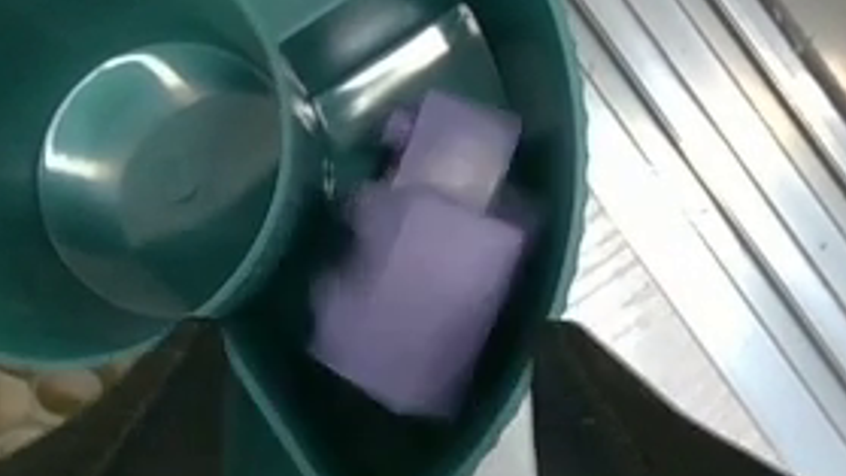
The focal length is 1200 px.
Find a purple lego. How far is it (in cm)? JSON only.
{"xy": [413, 301], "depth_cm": 18.4}
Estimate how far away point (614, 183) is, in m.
0.283
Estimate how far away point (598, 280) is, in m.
0.275
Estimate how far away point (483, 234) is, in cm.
18.6
